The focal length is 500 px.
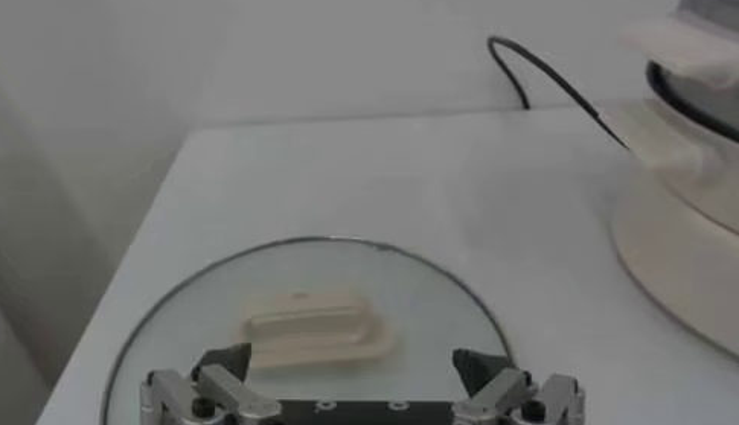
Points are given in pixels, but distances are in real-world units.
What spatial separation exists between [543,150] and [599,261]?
0.196 metres

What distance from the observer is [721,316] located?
0.349m

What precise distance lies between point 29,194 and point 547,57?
736 millimetres

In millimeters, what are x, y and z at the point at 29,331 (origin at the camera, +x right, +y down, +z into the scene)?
(-604, 210, 829)

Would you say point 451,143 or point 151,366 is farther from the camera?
point 451,143

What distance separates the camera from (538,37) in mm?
647

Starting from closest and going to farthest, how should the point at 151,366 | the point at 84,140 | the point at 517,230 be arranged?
the point at 151,366, the point at 517,230, the point at 84,140

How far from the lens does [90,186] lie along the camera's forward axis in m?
0.689

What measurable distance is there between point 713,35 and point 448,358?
25.2 cm

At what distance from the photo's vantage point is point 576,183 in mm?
543

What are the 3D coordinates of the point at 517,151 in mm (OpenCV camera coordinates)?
(170, -70, 600)

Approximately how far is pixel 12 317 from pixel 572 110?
0.947m

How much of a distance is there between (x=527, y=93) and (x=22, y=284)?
2.723ft

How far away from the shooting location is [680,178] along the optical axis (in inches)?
13.48

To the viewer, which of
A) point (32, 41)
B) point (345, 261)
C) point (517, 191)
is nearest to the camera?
point (345, 261)

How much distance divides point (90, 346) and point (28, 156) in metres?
0.428

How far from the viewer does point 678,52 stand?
0.976 feet

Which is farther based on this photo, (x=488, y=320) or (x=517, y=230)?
(x=517, y=230)

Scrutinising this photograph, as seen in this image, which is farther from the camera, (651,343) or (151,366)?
(651,343)

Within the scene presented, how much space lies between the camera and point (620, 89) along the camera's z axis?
70.0 cm

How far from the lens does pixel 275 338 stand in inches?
12.65

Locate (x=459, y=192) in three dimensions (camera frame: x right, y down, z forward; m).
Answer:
(0.092, -0.020, 0.532)

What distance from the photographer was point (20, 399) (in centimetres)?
67.3
